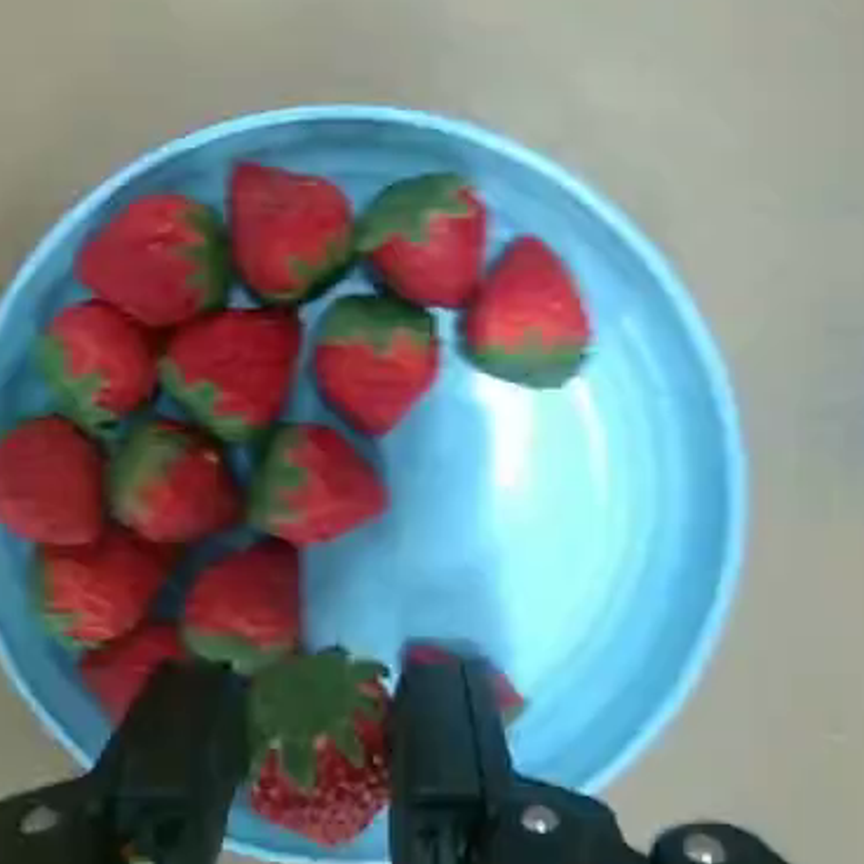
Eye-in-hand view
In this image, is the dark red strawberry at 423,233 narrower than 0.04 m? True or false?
true
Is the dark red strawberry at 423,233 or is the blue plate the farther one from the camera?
the blue plate
